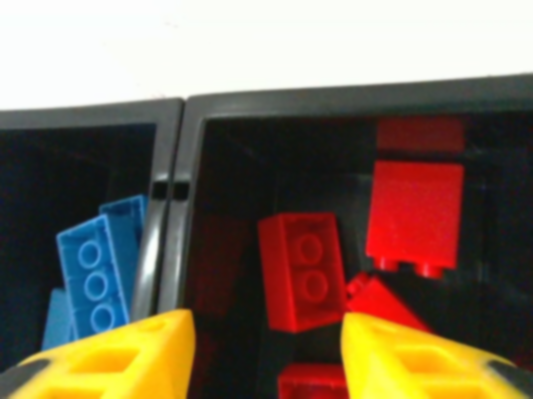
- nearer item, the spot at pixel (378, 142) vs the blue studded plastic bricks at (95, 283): The spot at pixel (378, 142)
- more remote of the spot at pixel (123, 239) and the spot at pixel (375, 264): The spot at pixel (123, 239)
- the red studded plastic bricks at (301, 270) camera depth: 5.5 inches
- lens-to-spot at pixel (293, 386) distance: 5.6 inches
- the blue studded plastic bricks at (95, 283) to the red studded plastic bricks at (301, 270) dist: 4.0 inches
